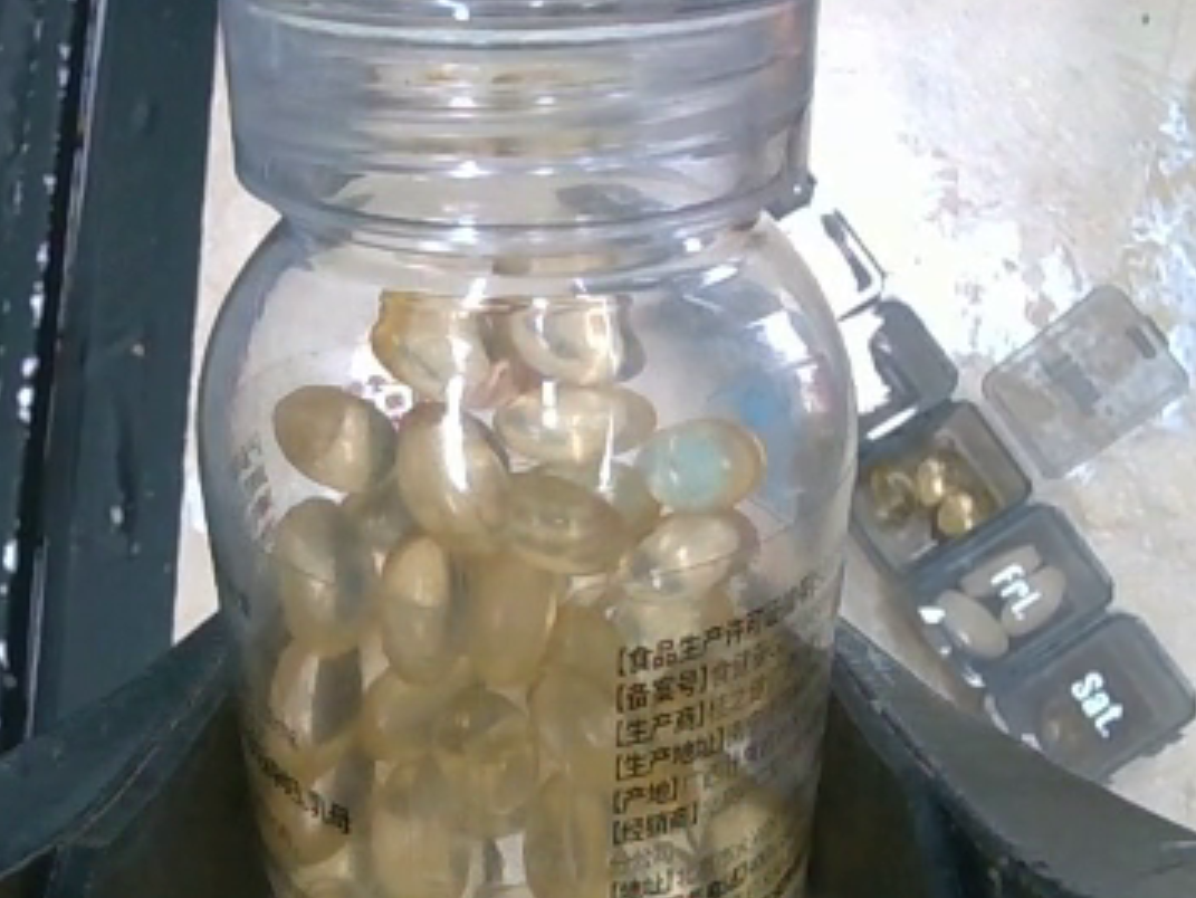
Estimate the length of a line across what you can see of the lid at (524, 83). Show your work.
Physical size ≈ 3.7 cm
Opposite edges: (232, 83), (812, 83)
Size in the image = 812 - 232 = 580 px
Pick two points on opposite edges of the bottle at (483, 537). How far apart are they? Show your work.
Physical size ≈ 4.7 cm
Opposite edges: (212, 537), (842, 537)
Size in the image = 842 - 212 = 630 px
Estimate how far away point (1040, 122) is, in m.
0.336
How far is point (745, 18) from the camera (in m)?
0.077
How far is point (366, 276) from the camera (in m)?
0.083
